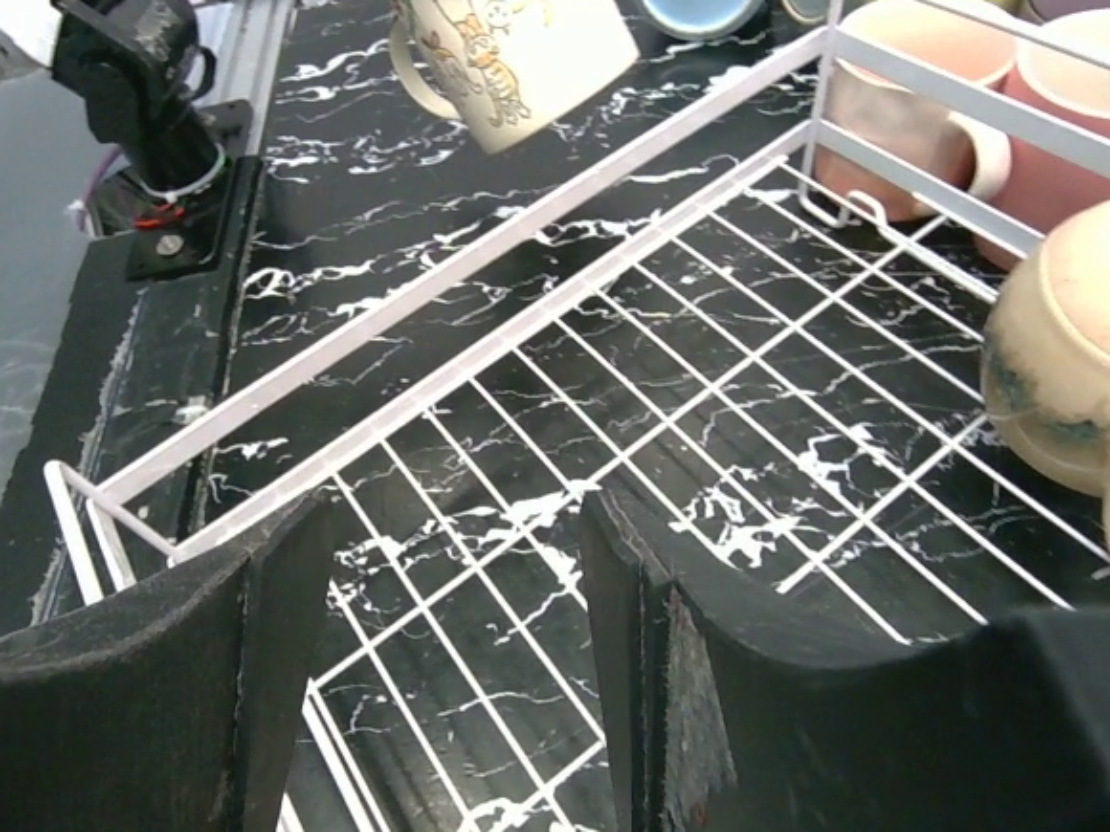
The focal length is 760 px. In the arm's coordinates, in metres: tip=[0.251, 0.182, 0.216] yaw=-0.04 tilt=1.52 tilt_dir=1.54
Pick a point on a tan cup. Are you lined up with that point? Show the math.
Tan cup: at (929, 134)
Spot straight below the gripper: (557, 745)
Offset right in the picture ≈ 0.209 m
Offset up in the picture ≈ 0.252 m
Picture right, in the arm's axes = (cos(yaw), sin(yaw)) = (cos(-0.04), sin(-0.04)) = (0.999, -0.040)
Picture up, in the arm's axes = (-sin(yaw), cos(yaw)) = (0.040, 0.999)
Move = offset right * picture right + offset up * picture up = 0.209 * (0.999, -0.040) + 0.252 * (0.040, 0.999) = (0.219, 0.243) m
New position = tip + move = (0.251, 0.182) + (0.219, 0.243) = (0.470, 0.425) m
Distance to move = sqrt(0.219^2 + 0.243^2) = 0.327 m
Lined up (within 0.02 m)? 0.327 >= 0.02, so no
